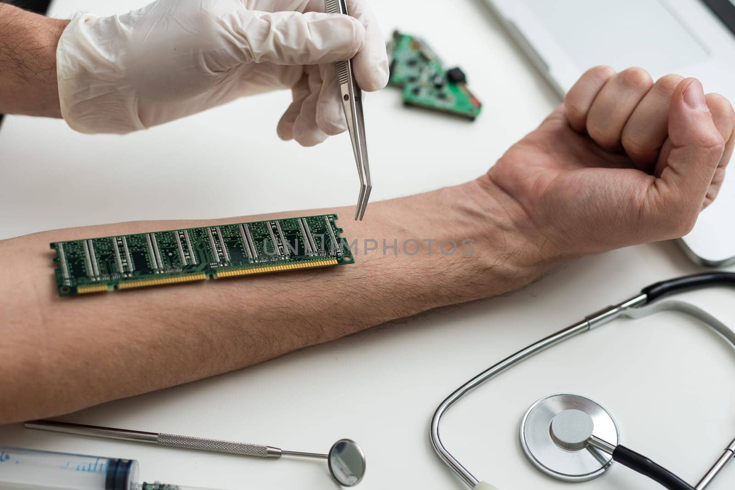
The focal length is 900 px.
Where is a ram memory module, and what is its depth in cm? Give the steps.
Position in the image: (198, 254)
Endpoints: (55, 272), (344, 241)
Apparent span = sqrt((344 - 55)^2 + (272 - 241)^2) = 291 px
True span: about 13.2 cm
Depth = focal length * true span / apparent span = 900 * 13.2 / 291 = 40.8 cm
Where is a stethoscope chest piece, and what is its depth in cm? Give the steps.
Position in the image: (568, 436)
Endpoints: (523, 418), (612, 456)
Apparent span = sqrt((612 - 523)^2 + (456 - 418)^2) = 97 px
True span: about 4.3 cm
Depth = focal length * true span / apparent span = 900 * 4.3 / 97 = 39.9 cm
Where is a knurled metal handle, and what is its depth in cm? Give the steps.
Position in the image: (215, 445)
Endpoints: (157, 439), (275, 454)
Apparent span = sqrt((275 - 157)^2 + (454 - 439)^2) = 119 px
True span: about 5.1 cm
Depth = focal length * true span / apparent span = 900 * 5.1 / 119 = 38.6 cm
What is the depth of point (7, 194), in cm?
47.2
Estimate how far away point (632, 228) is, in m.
0.45
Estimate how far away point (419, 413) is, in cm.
41.2
